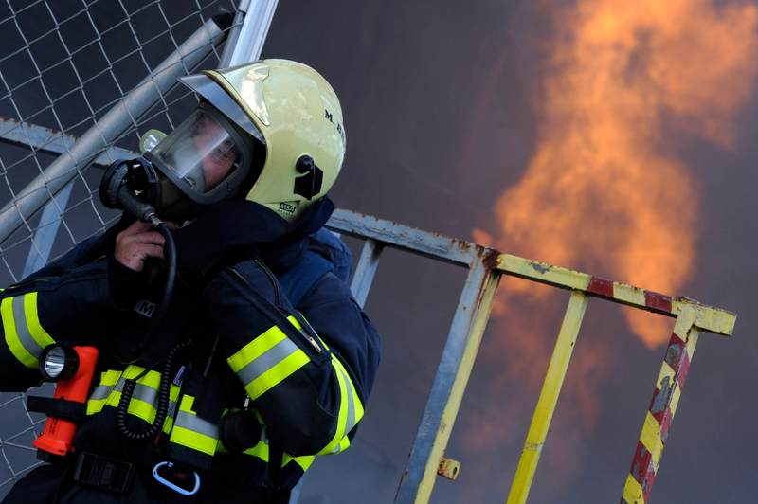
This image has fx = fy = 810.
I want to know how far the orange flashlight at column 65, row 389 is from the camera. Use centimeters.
128.9 cm.
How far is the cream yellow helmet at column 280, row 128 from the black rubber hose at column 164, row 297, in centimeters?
34.1 cm.
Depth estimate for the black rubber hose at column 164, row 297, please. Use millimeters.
1247 mm.
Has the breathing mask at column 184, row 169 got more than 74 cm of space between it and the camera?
Yes.
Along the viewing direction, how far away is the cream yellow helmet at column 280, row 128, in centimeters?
135.3 cm.
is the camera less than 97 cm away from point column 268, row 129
No.
